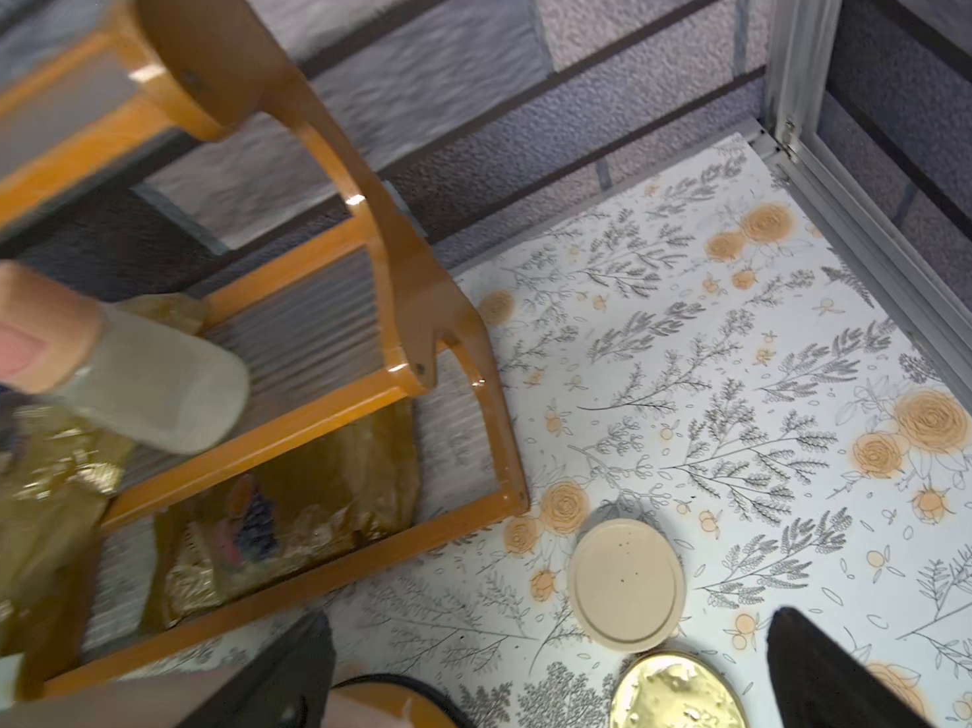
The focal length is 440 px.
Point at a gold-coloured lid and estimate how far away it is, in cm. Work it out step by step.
Position in the image: (677, 715)
Opposite edges: (610, 713), (744, 713)
Apparent size = 744 - 610 = 134 px
Physical size ~ 8.0 cm
Distance from the camera = focal length * physical size / apparent size = 440 * 8.0 / 134 = 26.3 cm
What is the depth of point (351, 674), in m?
0.349
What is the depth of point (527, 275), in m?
0.459
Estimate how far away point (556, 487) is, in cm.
36.1
